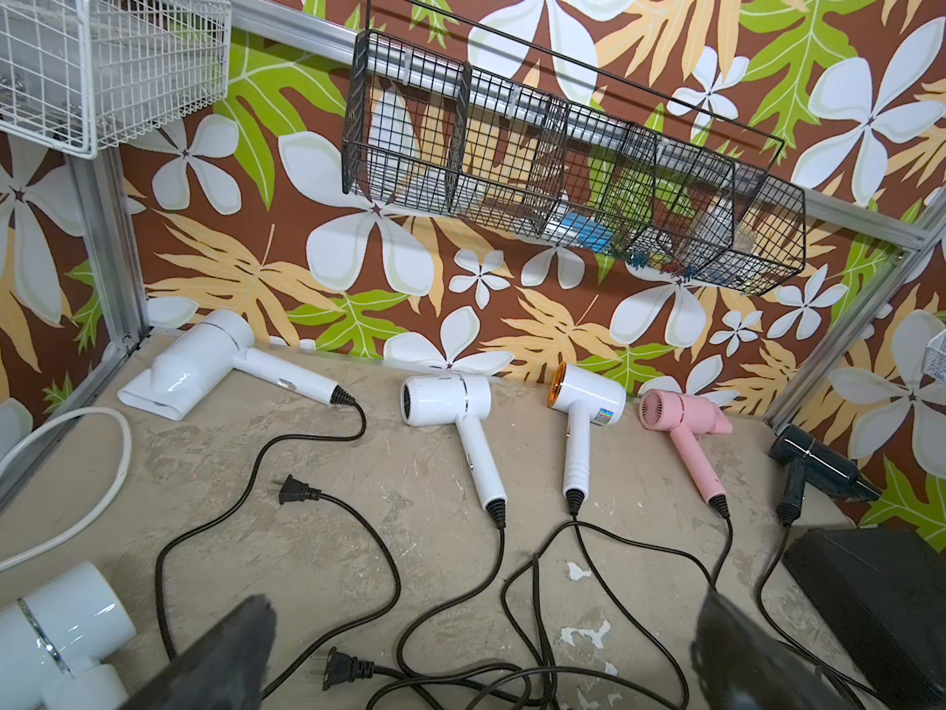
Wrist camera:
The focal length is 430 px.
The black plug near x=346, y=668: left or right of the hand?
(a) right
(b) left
(b)
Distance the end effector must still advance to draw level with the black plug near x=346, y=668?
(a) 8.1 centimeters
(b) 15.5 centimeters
(b)
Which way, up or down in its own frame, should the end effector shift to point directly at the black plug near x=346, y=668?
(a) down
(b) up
(a)
